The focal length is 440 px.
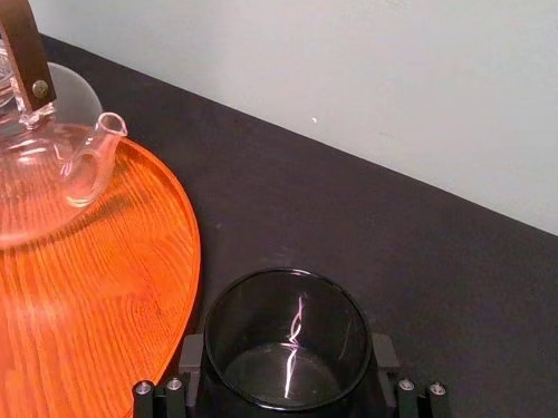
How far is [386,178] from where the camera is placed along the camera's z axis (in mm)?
353

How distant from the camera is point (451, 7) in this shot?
28.5cm

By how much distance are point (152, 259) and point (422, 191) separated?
20.8 centimetres

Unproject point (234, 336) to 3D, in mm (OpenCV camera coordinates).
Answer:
(-20, 57, 194)

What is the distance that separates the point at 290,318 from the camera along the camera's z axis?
20.2 cm

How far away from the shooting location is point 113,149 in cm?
24.2

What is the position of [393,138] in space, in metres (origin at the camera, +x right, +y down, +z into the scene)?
(0.092, -0.056, 0.355)

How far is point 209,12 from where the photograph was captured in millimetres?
397

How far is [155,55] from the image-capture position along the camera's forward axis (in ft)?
1.524

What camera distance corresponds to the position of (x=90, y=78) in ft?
1.551

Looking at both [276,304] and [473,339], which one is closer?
[276,304]

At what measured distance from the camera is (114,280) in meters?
0.254

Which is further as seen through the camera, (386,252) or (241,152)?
(241,152)

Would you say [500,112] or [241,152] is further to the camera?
[241,152]

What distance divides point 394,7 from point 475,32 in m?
0.057

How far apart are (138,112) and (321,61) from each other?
181 mm

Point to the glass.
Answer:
(288, 334)

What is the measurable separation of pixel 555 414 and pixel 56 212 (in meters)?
0.288
